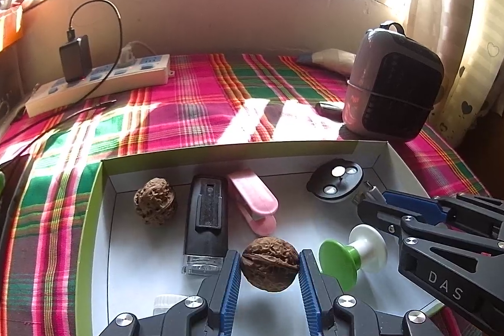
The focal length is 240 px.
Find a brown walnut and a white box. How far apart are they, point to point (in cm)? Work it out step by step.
Brown walnut: at (270, 269), depth ≈ 10.9 cm
White box: at (109, 182), depth ≈ 14.2 cm
Gap in the image plane ≈ 12.5 cm
Depth gap = 14.2 − 10.9 = 3.3 cm
Total distance = √(gap in the image plane² + depth gap²) = √(12.5² + 3.3²) = 12.9 cm
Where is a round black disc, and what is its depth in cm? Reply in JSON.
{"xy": [336, 180], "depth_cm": 17.7}
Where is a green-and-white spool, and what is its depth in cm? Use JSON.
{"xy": [349, 256], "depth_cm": 11.9}
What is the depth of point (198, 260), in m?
0.117
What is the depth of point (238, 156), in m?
0.165
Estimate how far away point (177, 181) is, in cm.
16.0
